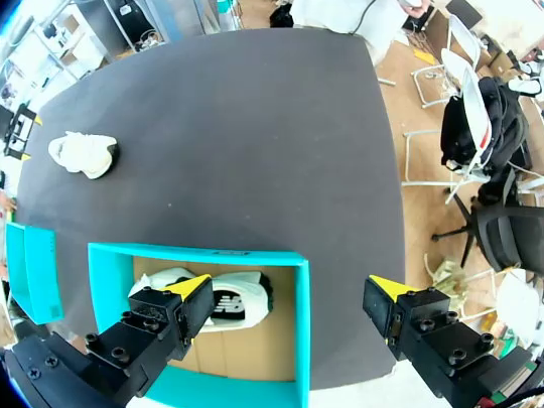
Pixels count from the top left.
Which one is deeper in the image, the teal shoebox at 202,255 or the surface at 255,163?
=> surface at 255,163
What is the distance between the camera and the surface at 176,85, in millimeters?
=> 471
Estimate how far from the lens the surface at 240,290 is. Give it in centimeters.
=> 29.6
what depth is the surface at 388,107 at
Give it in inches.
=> 50.1
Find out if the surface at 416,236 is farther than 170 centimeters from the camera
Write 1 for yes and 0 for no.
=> 0
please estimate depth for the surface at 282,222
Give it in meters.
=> 0.403
